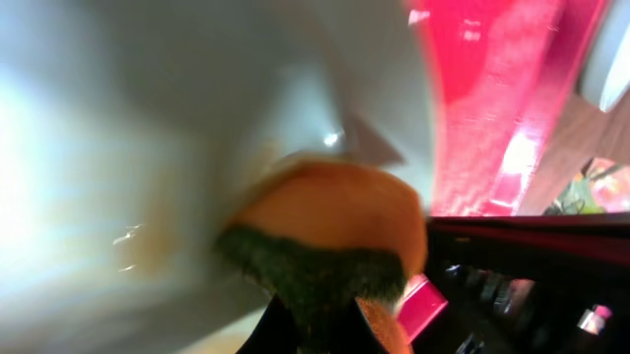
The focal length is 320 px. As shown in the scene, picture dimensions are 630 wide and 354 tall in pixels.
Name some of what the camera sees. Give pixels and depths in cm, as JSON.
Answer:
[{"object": "plate", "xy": [148, 147], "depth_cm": 5.7}]

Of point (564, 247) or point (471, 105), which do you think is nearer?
point (564, 247)

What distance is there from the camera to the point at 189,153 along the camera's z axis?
0.062 m

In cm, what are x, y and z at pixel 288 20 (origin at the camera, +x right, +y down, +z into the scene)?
(-0.5, -3.2, 6.5)

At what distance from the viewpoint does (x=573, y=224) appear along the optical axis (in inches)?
3.00

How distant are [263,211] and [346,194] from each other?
2.0 centimetres

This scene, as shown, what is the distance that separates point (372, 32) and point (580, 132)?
0.419 metres

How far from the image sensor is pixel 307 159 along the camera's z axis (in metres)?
0.084

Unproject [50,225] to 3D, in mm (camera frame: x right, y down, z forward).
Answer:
(-45, 8, 53)

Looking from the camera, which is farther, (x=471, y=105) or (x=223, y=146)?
(x=471, y=105)

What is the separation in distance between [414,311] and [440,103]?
0.425ft

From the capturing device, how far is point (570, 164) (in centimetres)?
43.1

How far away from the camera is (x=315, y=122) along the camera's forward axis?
0.267ft

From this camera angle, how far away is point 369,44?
85 millimetres

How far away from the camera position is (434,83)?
11.5cm

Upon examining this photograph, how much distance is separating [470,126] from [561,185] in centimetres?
41.0

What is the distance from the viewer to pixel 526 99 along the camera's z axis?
18.7 cm
